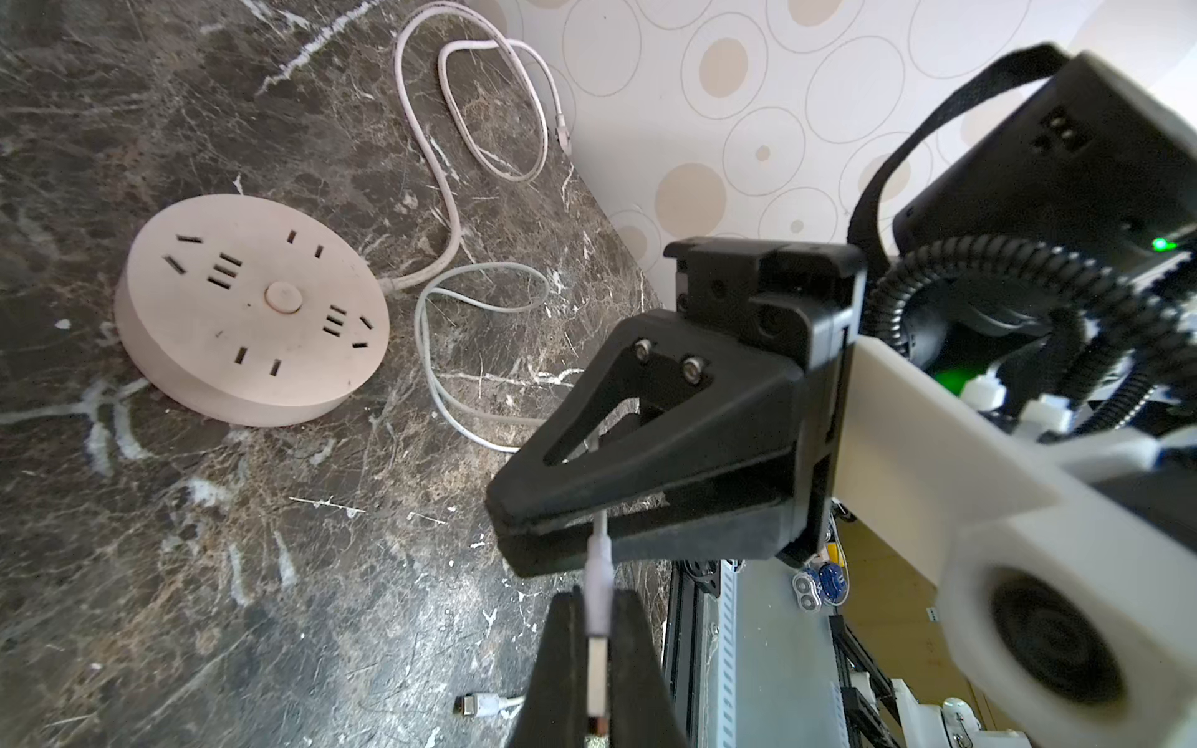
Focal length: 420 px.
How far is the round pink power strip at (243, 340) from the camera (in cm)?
19.0
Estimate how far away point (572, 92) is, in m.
0.576
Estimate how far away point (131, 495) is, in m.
0.158
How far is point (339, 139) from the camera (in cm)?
28.8
